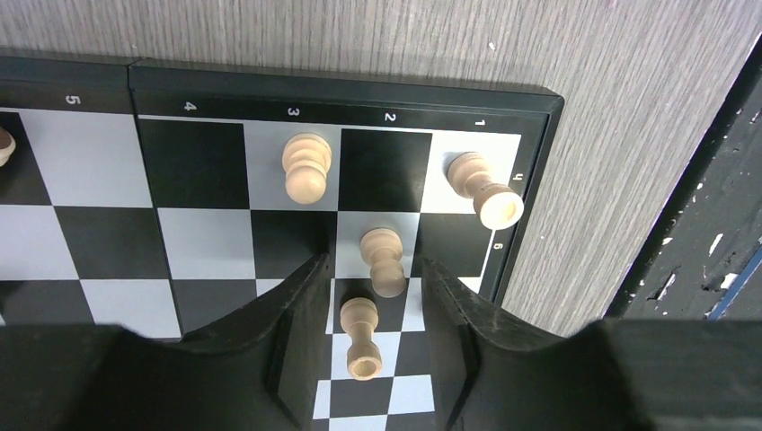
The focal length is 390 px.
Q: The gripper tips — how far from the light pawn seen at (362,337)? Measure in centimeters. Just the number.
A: 3.0
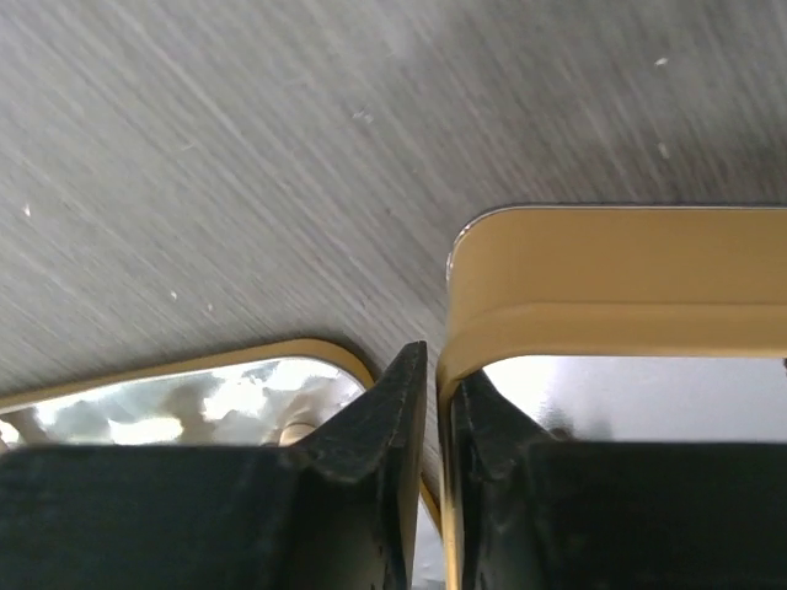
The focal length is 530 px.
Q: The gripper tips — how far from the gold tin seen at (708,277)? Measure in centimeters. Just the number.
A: 7.2
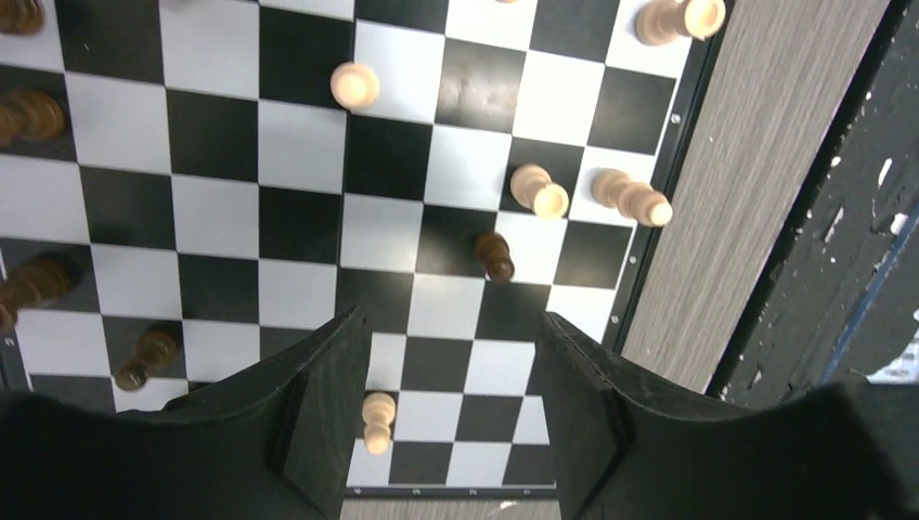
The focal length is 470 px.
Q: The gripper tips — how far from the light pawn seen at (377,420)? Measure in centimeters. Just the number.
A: 9.5
